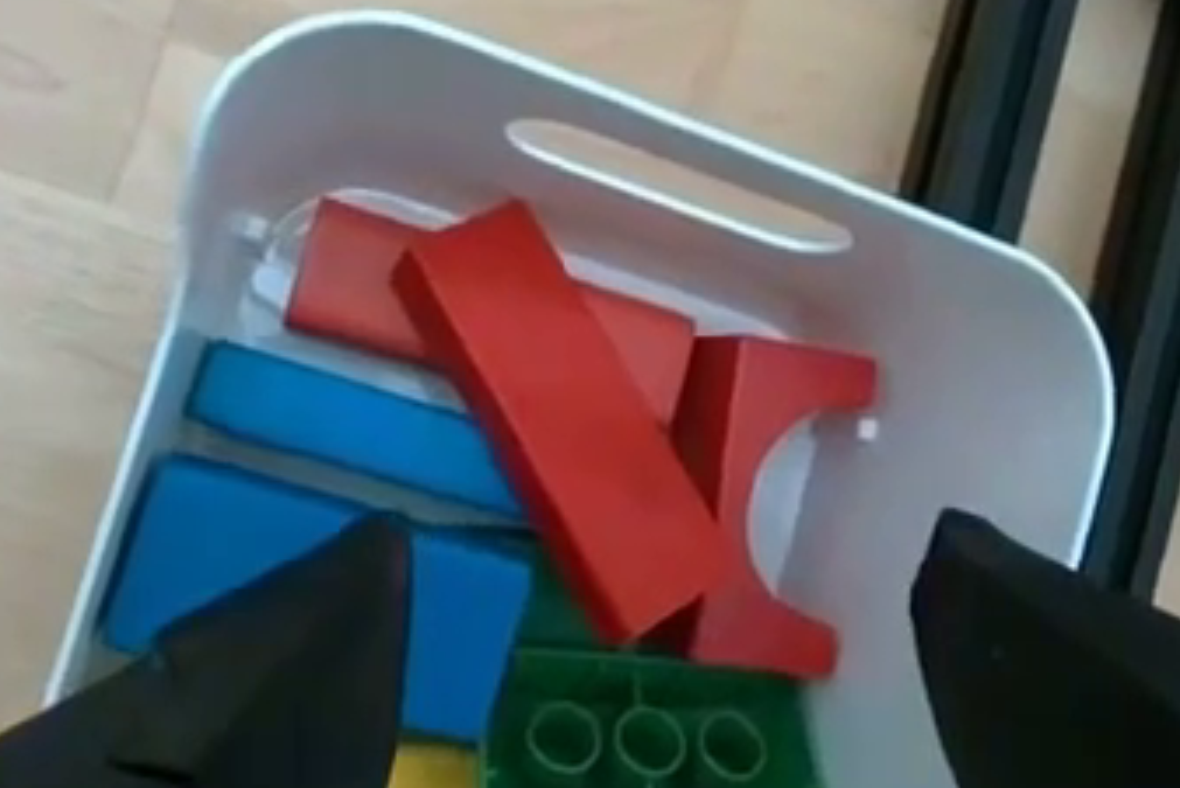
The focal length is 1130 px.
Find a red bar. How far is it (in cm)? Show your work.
Position in the image: (488, 295)
Edge pixels: (451, 229), (678, 612)
Span in pixels = sqrt((678 - 451)^2 + (612 - 229)^2) = 445 px
Real span ≈ 7.7 cm
Distance from the camera = focal length * real span / span in pixels = 1130 * 7.7 / 445 = 19.6 cm
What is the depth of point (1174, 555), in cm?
27.0
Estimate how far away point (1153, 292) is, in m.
0.250
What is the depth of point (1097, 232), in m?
0.266
